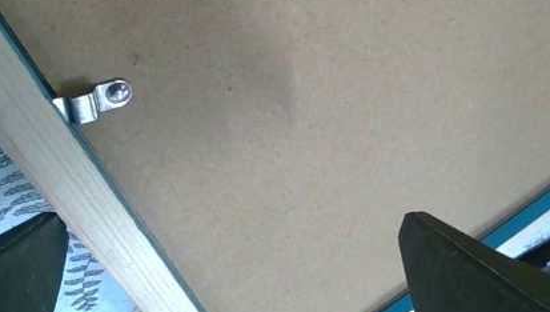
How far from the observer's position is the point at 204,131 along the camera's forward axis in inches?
6.44

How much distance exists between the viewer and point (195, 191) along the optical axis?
0.575ft

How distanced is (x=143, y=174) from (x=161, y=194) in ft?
0.04

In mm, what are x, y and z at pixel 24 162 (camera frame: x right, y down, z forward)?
(-55, 1, 123)

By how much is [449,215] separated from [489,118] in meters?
0.05

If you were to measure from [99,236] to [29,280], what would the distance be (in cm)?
3.0

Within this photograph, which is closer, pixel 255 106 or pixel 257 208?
pixel 255 106

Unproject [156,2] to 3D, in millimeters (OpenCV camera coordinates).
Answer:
(-28, -36, 133)

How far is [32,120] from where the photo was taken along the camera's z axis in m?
0.12

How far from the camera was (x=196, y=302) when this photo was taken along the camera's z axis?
0.650ft

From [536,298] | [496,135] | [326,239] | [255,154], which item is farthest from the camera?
[496,135]

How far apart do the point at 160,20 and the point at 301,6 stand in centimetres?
4.1

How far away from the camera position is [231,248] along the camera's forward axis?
0.20m

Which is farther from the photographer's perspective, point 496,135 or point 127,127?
point 496,135

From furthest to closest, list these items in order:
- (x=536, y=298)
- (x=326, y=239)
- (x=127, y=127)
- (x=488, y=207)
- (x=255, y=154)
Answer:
(x=488, y=207) → (x=326, y=239) → (x=255, y=154) → (x=127, y=127) → (x=536, y=298)

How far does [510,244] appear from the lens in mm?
319

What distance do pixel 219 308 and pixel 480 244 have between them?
0.12m

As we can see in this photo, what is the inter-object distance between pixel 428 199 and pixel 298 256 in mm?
67

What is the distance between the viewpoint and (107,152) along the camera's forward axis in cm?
15.0

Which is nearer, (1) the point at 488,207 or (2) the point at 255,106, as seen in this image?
(2) the point at 255,106

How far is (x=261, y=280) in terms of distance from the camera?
0.720ft

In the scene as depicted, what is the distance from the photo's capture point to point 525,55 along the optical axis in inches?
9.07

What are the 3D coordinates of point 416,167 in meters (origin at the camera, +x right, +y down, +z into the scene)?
(0.056, 0.005, 0.233)
